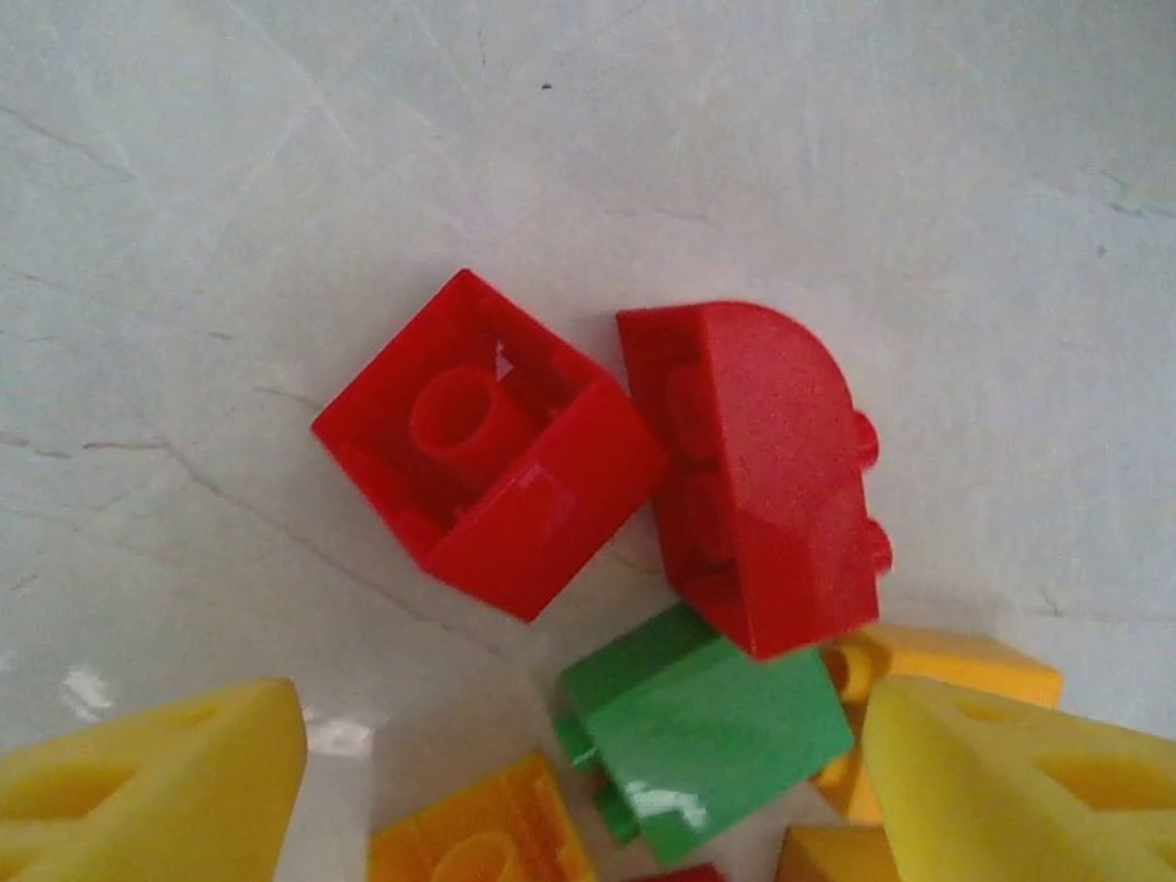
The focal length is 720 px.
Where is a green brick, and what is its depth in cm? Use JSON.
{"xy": [699, 726], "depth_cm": 11.0}
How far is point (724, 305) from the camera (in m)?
0.085
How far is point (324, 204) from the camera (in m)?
0.101
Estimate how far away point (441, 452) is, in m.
0.090
